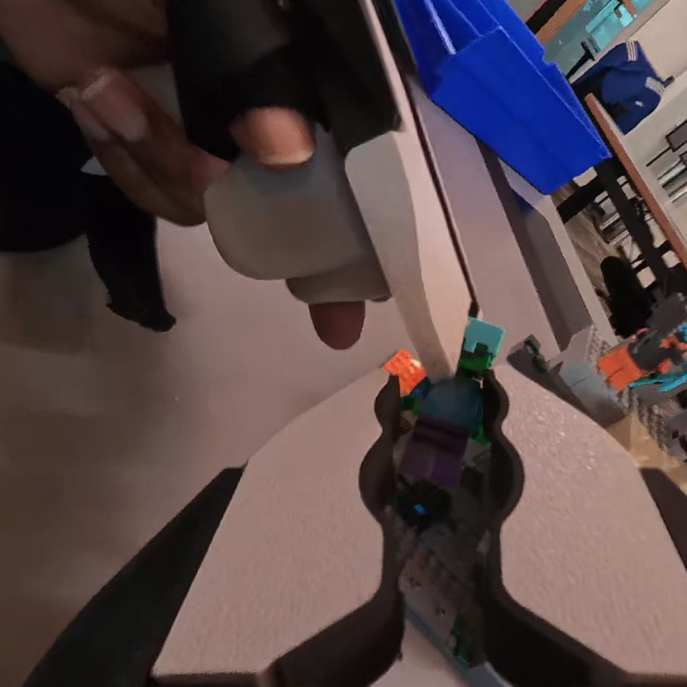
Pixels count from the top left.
distant one of the spot at pixel (366, 148), the spot at pixel (174, 637) ... the spot at pixel (366, 148)
the spot at pixel (615, 326) distance from viewpoint ... 226.4 cm
greater camera distance (the spot at pixel (156, 66), the spot at pixel (308, 515)) ... the spot at pixel (156, 66)
the spot at pixel (518, 471) depth from viewpoint ... 8.8 cm
